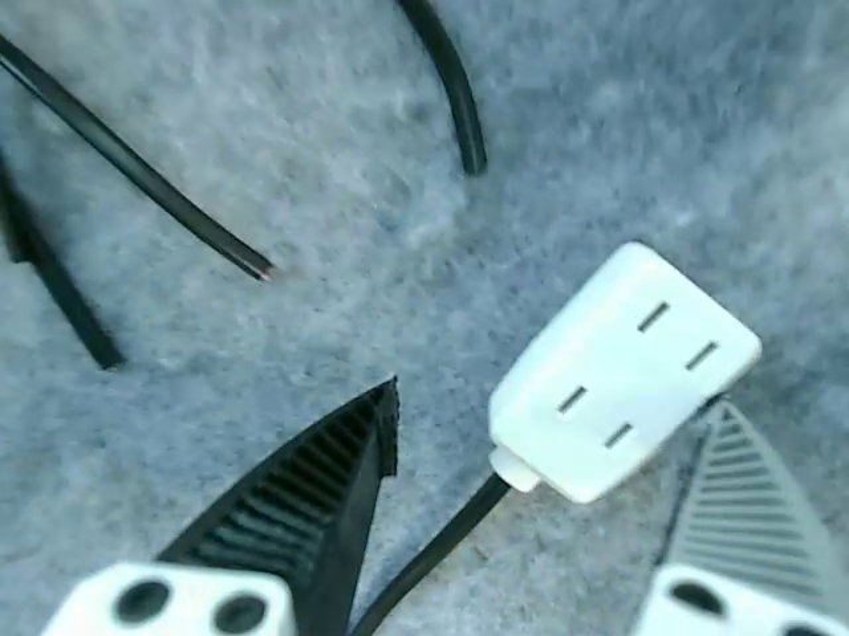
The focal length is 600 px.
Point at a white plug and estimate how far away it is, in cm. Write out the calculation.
Location: (573, 420)
Edges: (516, 488), (700, 290)
Span in pixels = sqrt((700 - 516)**2 + (488 - 290)**2) = 270 px
True span ~ 6.5 cm
Distance from the camera = focal length * true span / span in pixels = 600 * 6.5 / 270 = 14.4 cm
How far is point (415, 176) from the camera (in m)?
0.153
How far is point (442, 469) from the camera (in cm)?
17.4
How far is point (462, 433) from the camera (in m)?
0.170
